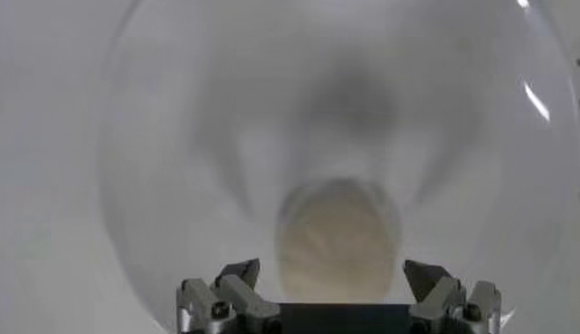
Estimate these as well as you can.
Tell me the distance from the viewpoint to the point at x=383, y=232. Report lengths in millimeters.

Approx. 257 mm.

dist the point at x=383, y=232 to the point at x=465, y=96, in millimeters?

Approx. 108 mm.

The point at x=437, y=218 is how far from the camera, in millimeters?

Approx. 258 mm.

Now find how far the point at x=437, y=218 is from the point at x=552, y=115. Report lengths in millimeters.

Approx. 103 mm.

